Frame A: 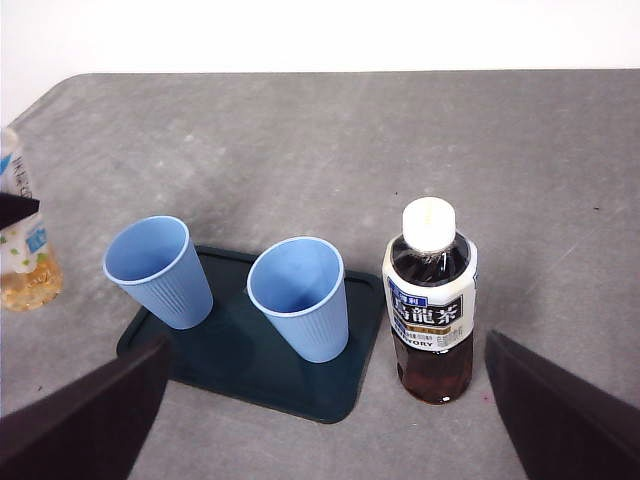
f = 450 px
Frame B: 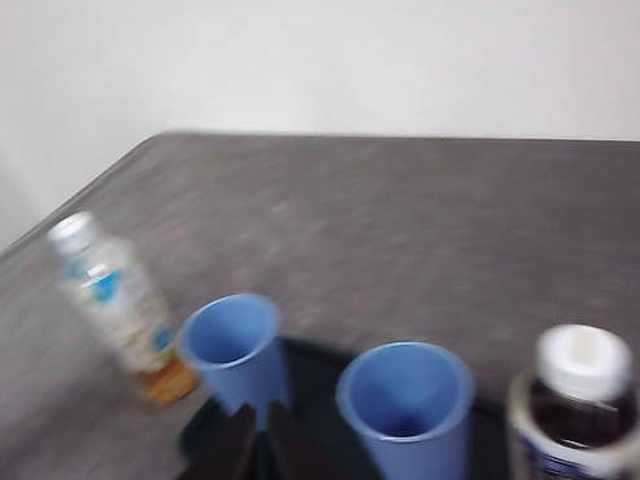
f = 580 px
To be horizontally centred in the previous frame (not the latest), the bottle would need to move left.
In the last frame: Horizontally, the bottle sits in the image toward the left.
